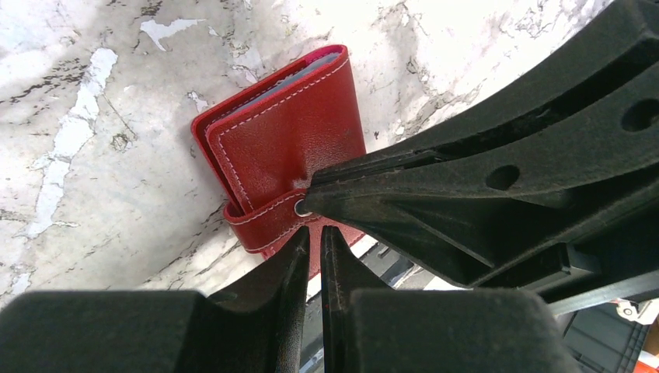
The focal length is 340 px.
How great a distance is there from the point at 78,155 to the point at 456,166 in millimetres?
120

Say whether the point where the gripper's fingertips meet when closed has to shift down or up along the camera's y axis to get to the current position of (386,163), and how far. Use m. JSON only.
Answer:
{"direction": "up", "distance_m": 0.029}

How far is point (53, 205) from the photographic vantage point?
106mm

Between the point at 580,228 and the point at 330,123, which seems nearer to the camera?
the point at 580,228

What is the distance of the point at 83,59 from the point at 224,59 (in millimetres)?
44

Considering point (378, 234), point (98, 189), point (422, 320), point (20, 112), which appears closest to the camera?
point (422, 320)

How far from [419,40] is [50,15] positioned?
0.578 ft

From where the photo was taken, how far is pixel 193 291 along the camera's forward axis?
0.03 m

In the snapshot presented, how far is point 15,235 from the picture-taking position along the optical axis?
0.335ft

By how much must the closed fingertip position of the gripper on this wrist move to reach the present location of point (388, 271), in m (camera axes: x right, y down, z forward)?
(0.056, 0.052, 0.146)

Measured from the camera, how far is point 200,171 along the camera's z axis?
13.6 centimetres

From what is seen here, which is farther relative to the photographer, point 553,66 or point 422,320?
point 553,66

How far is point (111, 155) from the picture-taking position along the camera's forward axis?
112 millimetres

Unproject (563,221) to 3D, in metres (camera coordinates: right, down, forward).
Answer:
(0.068, 0.009, 0.099)

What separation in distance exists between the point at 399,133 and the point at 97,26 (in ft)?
0.56

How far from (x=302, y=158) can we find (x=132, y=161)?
2.54 inches

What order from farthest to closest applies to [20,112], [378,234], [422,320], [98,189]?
[378,234]
[98,189]
[20,112]
[422,320]

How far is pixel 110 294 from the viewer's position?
34 millimetres

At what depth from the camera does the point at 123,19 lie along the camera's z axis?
100mm

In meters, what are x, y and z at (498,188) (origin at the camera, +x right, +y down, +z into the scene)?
(0.048, -0.001, 0.098)

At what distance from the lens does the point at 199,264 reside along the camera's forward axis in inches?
6.04

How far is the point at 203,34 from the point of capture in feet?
0.39

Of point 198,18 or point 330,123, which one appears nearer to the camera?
point 198,18

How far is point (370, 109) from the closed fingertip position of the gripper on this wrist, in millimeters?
85

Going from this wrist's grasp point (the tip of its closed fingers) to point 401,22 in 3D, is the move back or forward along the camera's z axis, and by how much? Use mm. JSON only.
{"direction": "forward", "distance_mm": 37}

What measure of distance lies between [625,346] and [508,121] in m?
2.80

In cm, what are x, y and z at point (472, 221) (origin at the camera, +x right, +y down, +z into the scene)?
(5.3, 1.2, 12.7)
